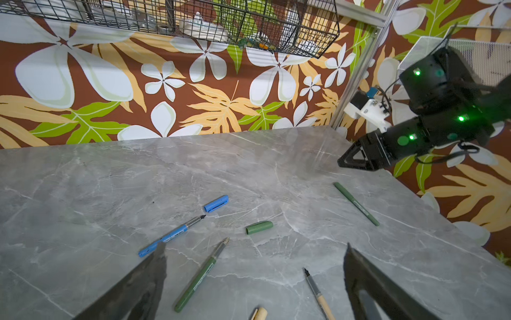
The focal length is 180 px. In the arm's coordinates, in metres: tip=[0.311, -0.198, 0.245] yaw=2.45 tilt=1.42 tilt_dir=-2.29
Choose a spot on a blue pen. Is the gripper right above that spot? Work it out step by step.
Blue pen: at (180, 230)
Spot straight below the gripper: below the picture
Error right in the picture ~ -0.096 m
Error up in the picture ~ 0.148 m
Picture right, in the arm's axes = (cos(yaw), sin(yaw)) = (cos(2.45), sin(2.45)) = (-0.770, 0.638)
Picture up, in the arm's axes = (-sin(yaw), cos(yaw)) = (-0.638, -0.770)
Move = error right * picture right + error up * picture up = -0.096 * (-0.770, 0.638) + 0.148 * (-0.638, -0.770) = (-0.021, -0.175) m
Target = tip + move = (0.311, -0.198) + (-0.021, -0.175) = (0.290, -0.373) m
Length of the move = sqrt((-0.021)**2 + (-0.175)**2) = 0.176 m
Lined up (within 0.02 m)? 0.176 >= 0.02, so no
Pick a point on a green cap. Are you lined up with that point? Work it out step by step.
Green cap: at (261, 226)
Spot straight below the gripper: below the picture
Error right in the picture ~ 0.058 m
Error up in the picture ~ 0.176 m
Picture right, in the arm's axes = (cos(yaw), sin(yaw)) = (cos(2.45), sin(2.45)) = (-0.770, 0.638)
Picture up, in the arm's axes = (-sin(yaw), cos(yaw)) = (-0.638, -0.770)
Move = error right * picture right + error up * picture up = 0.058 * (-0.770, 0.638) + 0.176 * (-0.638, -0.770) = (-0.157, -0.099) m
Target = tip + move = (0.311, -0.198) + (-0.157, -0.099) = (0.154, -0.297) m
Length of the move = sqrt((-0.157)**2 + (-0.099)**2) = 0.186 m
Lined up (within 0.02 m)? 0.186 >= 0.02, so no
